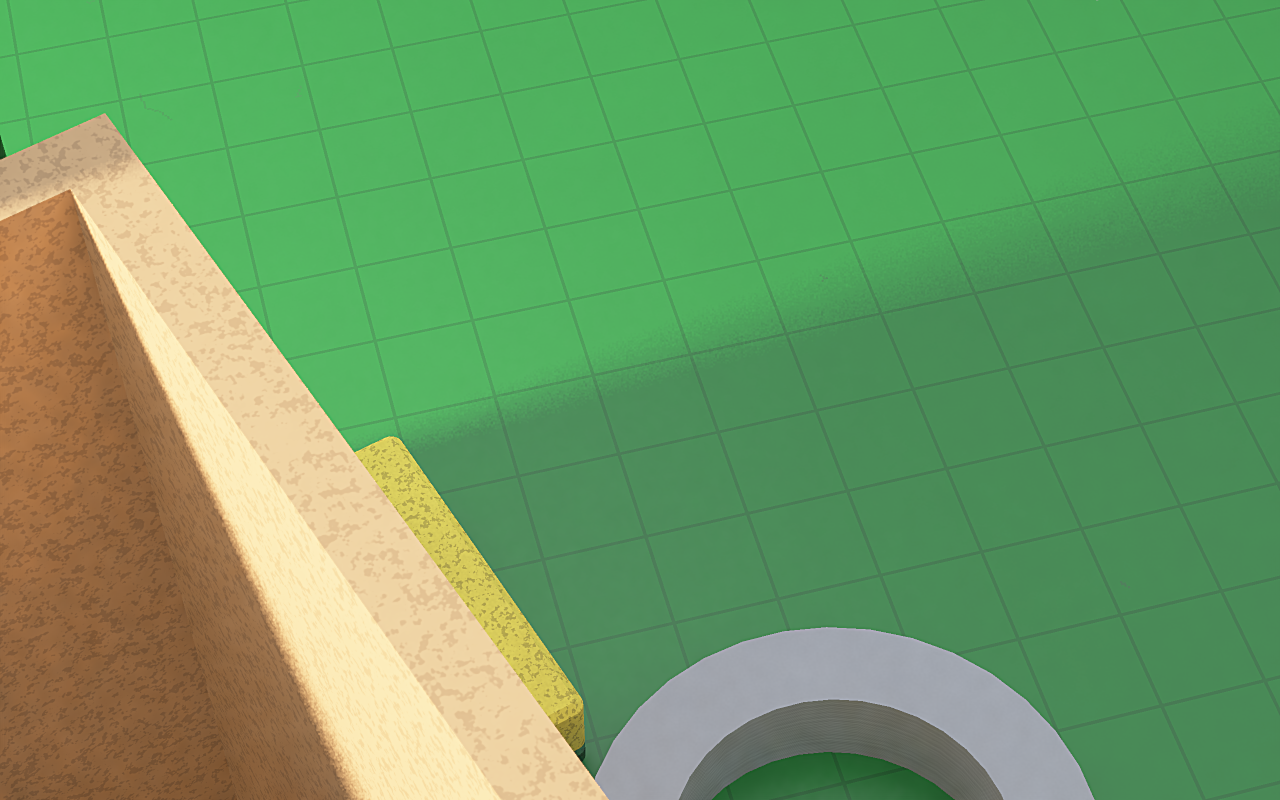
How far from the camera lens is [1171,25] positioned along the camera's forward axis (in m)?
0.744

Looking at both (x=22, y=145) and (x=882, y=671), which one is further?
(x=22, y=145)

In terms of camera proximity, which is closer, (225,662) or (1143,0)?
(225,662)

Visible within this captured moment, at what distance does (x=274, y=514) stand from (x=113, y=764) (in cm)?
16.7

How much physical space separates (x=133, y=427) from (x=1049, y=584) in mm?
256

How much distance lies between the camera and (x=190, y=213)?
27.62 inches

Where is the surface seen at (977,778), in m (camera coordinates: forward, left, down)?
(0.574, -0.076, 0.085)

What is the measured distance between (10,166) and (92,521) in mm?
85

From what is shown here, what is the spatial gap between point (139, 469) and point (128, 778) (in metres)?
0.099

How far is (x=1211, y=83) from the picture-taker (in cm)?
72.9

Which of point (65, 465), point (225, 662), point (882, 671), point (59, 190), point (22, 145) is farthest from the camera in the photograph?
point (22, 145)

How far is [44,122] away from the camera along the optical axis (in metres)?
0.723

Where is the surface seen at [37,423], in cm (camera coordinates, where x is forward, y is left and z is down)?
(44.6, 10.5, 0.4)

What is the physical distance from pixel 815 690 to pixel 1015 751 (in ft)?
0.154

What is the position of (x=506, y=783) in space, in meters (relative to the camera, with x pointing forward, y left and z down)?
(0.345, 0.018, 0.052)

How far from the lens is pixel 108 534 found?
18.89 inches

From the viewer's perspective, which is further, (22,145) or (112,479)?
(22,145)

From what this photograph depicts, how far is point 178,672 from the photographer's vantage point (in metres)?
0.525

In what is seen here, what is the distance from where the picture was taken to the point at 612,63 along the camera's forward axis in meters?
0.735

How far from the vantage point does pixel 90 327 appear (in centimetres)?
43.7

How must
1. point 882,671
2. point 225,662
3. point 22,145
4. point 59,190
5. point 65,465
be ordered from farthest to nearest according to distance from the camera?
point 22,145
point 882,671
point 225,662
point 65,465
point 59,190

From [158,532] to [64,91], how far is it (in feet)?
0.908

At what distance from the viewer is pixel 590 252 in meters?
0.692
